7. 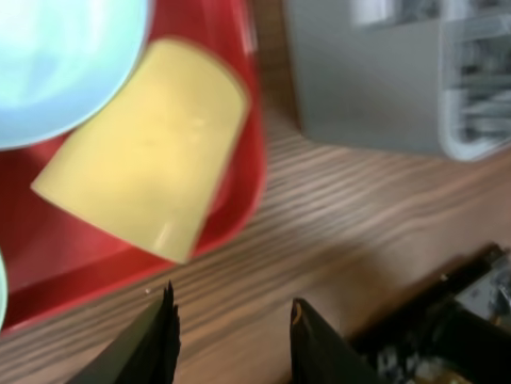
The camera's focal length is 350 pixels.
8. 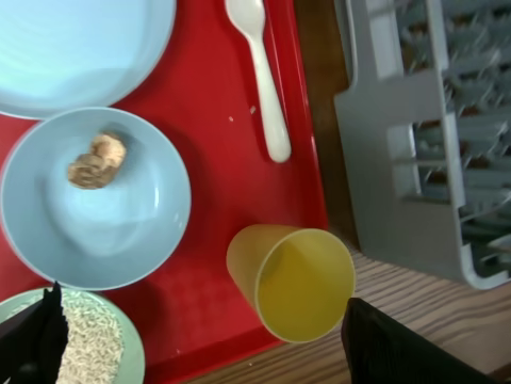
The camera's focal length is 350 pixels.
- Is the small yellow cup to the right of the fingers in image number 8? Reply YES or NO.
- YES
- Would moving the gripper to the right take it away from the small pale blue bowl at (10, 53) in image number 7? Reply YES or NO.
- YES
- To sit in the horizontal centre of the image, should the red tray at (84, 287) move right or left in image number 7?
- right
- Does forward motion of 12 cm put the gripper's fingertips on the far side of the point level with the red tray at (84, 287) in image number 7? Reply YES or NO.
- YES
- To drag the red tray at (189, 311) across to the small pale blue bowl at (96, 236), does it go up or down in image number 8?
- up
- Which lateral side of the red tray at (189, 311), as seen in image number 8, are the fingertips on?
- right
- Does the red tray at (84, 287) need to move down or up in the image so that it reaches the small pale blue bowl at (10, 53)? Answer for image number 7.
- up
